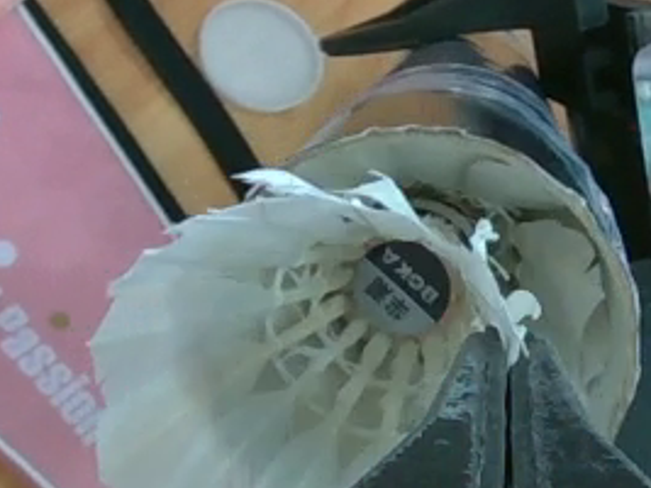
Query: Is it the case that the point at column 252, row 320 is closer to the camera than the point at column 59, row 350? Return a boolean.
Result: true
Query: distance camera the point at column 159, row 186
No need to be exact.
Result: The depth is 20 inches.
Query: Of the point at column 515, row 457 and the point at column 13, row 440, is the latter farther from the camera? Return a boolean.
Result: true
